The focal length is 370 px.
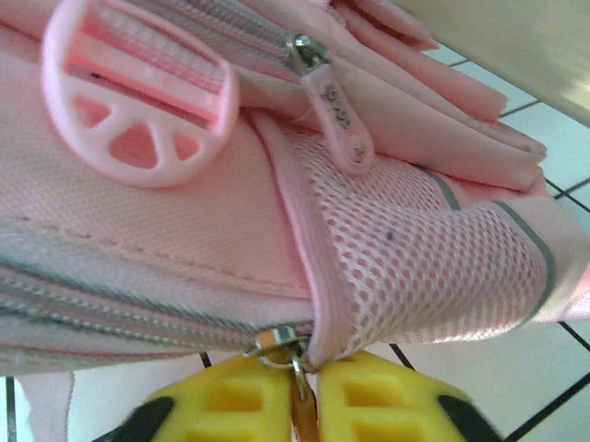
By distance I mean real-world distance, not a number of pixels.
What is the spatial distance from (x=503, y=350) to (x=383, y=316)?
0.588 feet

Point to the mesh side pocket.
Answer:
(415, 267)

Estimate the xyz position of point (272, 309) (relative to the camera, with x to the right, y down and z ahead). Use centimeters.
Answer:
(-0.4, 1.7, 7.1)

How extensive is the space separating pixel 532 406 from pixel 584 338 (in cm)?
6.0

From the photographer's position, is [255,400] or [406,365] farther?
[406,365]

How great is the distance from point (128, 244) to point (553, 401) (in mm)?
232

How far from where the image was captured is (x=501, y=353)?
21.1 cm

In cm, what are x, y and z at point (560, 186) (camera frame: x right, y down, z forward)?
(21.9, -3.2, 29.7)

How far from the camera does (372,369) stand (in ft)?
0.238

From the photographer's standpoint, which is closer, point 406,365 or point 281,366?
point 281,366

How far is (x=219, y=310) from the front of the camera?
6.8 cm

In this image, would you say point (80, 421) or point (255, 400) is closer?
point (255, 400)

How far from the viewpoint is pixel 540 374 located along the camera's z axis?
7.98 inches

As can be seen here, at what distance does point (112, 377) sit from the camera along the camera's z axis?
20.2 cm

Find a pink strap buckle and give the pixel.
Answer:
(138, 101)

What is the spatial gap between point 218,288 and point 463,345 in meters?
0.194

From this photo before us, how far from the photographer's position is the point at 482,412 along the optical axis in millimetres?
191

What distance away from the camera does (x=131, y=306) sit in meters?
0.062

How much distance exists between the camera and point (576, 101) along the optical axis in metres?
0.373
